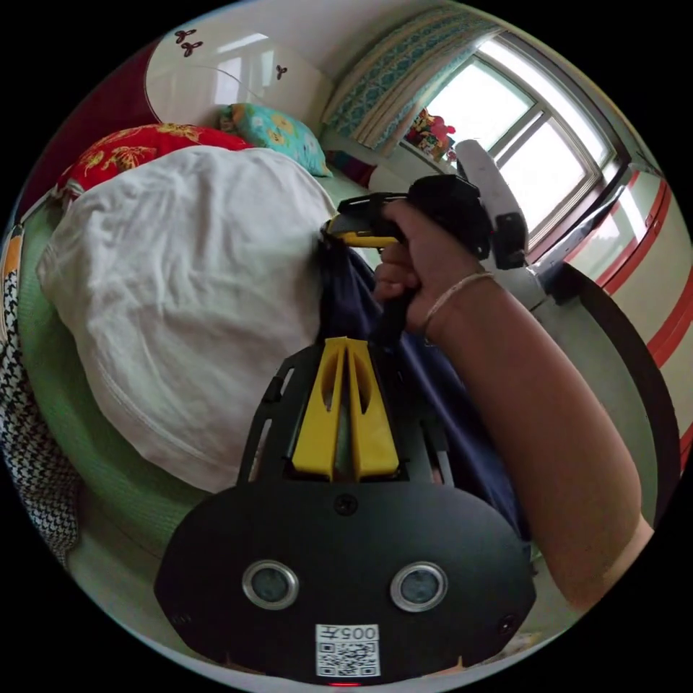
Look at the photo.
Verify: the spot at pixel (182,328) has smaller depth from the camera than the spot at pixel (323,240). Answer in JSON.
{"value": true}
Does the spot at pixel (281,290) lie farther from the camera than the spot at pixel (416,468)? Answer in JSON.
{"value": true}
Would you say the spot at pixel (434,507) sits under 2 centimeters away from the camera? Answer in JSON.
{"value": false}
